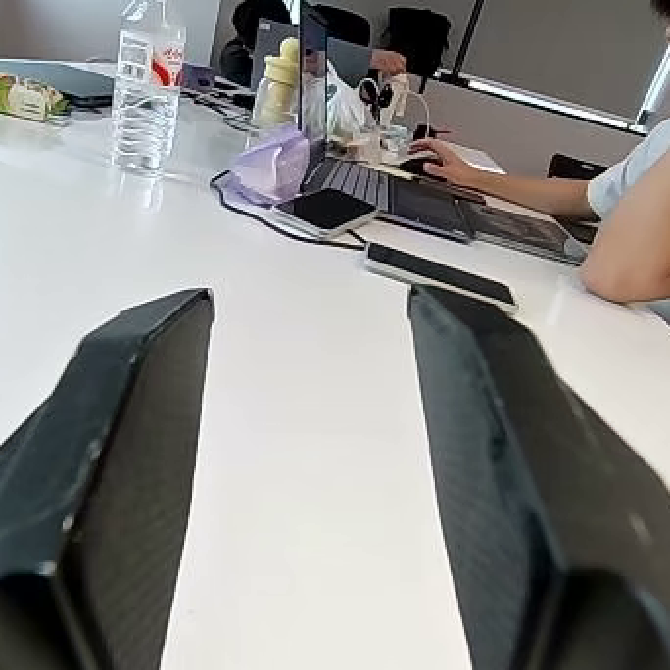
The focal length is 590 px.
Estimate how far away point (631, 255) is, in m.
0.70
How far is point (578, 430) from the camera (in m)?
0.06
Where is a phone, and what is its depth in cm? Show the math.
Location: (388, 261)
Edge pixels: (366, 255), (516, 301)
Apparent size = sqrt((516 - 366)**2 + (301 - 255)**2) = 157 px
True size ~ 16.2 cm
Distance = focal length * true size / apparent size = 590 * 16.2 / 157 = 60.9 cm
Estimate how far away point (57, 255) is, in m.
0.43
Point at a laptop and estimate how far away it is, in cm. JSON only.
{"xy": [428, 212], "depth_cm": 87.7}
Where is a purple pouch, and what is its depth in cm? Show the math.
Location: (267, 173)
Edge pixels: (241, 195), (307, 145)
Apparent size = sqrt((307 - 241)**2 + (195 - 145)**2) = 83 px
True size ~ 10.0 cm
Distance = focal length * true size / apparent size = 590 * 10.0 / 83 = 71.1 cm
